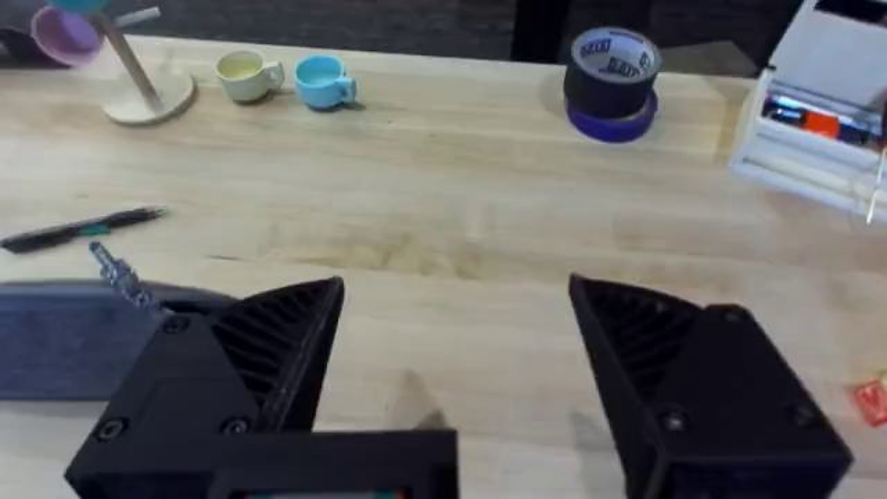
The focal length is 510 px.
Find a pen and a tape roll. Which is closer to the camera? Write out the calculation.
Pen: at (38, 240), depth: about 47.2 cm
Tape roll: at (614, 64), depth: about 57.8 cm
Compare the depths: 47.2 < 57.8
Closer to the camera: pen
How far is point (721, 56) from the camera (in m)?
1.936
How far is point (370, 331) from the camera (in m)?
0.434
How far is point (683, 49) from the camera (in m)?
1.961
